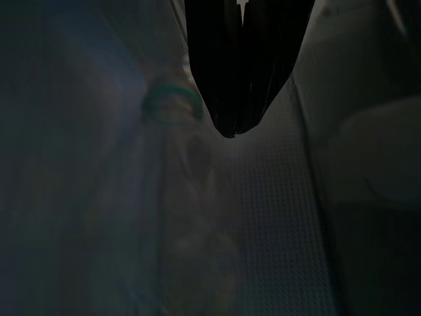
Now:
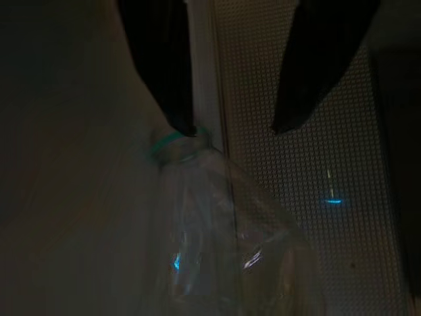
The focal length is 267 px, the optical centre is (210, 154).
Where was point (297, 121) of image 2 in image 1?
on the gripper
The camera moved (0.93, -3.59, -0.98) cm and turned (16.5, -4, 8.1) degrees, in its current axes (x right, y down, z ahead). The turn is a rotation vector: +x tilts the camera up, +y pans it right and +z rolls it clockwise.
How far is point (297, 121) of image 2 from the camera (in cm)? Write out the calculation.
Same point in image 1: it moves with the camera, so can't triangulate
Depth by eye ≈ 9.1 cm
